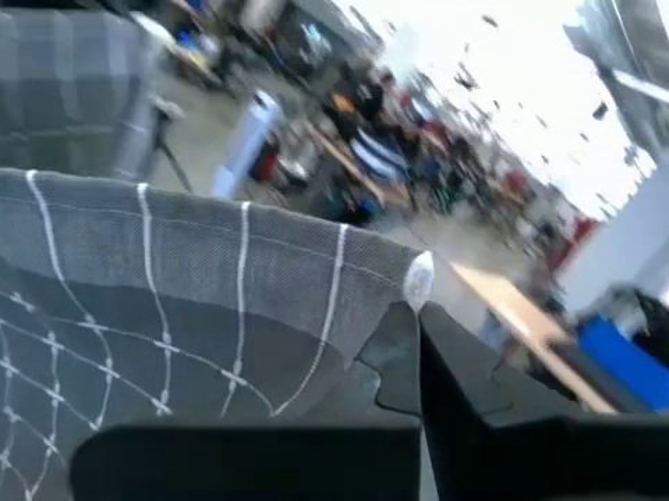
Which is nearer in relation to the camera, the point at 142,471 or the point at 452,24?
the point at 142,471

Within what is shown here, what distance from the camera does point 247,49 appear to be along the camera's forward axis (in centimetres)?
502.2

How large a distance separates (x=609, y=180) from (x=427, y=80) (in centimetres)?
224.8

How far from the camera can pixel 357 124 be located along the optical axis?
4321mm

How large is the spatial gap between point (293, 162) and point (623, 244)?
346.5cm

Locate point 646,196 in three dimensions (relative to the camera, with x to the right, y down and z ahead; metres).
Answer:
(3.167, -0.546, 4.355)

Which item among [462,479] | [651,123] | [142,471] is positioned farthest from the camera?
[651,123]

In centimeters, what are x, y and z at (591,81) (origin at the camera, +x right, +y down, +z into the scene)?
(268.9, -177.2, 452.3)

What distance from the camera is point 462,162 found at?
4923 mm

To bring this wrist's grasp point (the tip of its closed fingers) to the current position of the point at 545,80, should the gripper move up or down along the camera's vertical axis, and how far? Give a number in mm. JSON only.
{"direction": "up", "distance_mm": 1828}

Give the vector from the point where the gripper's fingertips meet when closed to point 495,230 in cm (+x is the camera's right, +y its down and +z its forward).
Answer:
(185.6, -25.3, 502.7)

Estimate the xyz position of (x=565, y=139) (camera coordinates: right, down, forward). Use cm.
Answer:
(248.4, -119.3, 468.7)

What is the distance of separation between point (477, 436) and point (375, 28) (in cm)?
549.2

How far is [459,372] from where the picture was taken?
0.226 feet

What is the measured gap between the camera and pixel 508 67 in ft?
15.428

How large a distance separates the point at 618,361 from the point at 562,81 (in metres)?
3.272

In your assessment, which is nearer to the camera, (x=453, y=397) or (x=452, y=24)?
(x=453, y=397)

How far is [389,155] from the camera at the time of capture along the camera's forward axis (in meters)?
4.054

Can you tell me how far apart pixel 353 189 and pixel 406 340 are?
409.4 centimetres

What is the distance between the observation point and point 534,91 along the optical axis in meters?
4.679

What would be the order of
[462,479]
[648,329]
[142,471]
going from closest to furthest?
1. [142,471]
2. [462,479]
3. [648,329]

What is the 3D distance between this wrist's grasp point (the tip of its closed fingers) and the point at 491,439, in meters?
0.054

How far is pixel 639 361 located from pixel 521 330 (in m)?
0.724

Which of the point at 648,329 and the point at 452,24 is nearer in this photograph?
the point at 648,329

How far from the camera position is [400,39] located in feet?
16.120

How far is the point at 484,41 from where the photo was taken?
471.2cm

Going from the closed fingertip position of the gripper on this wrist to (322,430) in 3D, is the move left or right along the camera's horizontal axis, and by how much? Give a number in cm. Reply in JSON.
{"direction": "left", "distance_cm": 1.9}
